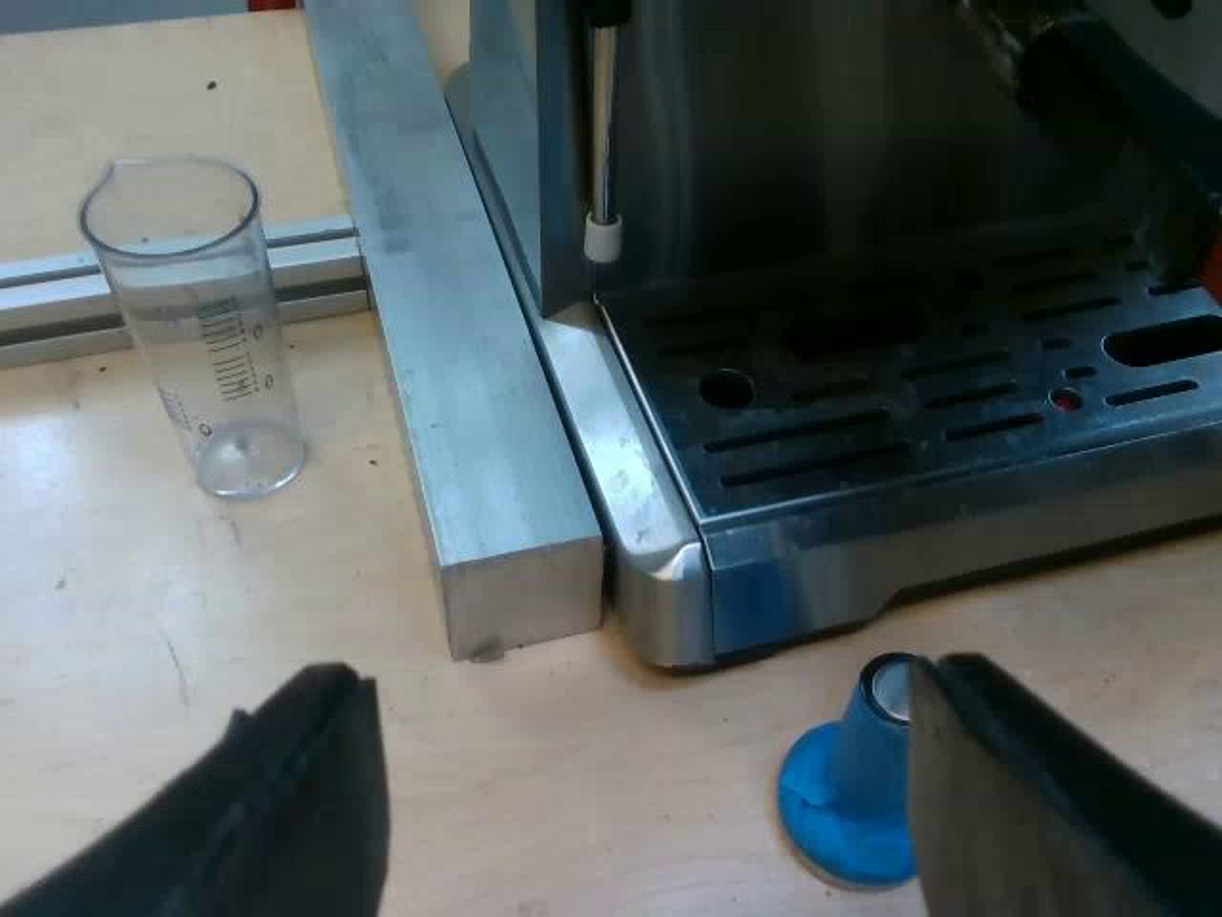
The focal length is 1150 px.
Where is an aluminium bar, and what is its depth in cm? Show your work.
Location: (449, 363)
Edge pixels: (382, 332), (516, 301)
Apparent size = √((516 − 382)² + (332 − 301)²) = 138 px
Physical size ≈ 5.0 cm
Depth = focal length × physical size / apparent size = 1150 × 5.0 / 138 = 41.7 cm
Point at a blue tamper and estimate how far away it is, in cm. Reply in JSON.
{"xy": [854, 793], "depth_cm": 32.5}
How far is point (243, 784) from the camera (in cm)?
9.0
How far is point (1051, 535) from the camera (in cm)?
39.0
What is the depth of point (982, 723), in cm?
10.0
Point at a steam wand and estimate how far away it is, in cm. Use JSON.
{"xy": [604, 134], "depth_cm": 36.4}
